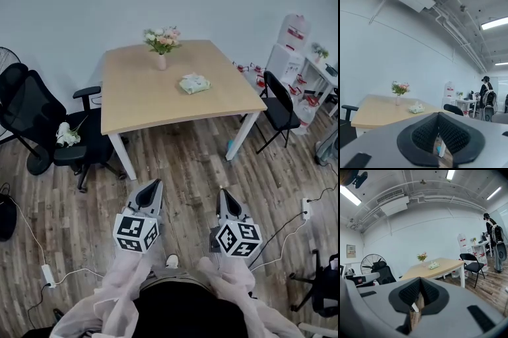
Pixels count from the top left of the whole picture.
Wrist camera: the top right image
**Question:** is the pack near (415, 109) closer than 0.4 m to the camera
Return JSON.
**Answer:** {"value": false}

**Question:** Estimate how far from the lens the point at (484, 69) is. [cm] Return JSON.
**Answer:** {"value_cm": 338.1}

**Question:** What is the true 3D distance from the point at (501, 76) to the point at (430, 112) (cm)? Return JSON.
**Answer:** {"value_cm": 532.8}

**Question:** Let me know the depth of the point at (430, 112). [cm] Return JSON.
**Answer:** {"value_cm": 81.0}

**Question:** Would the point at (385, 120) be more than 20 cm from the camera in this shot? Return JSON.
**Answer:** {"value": true}

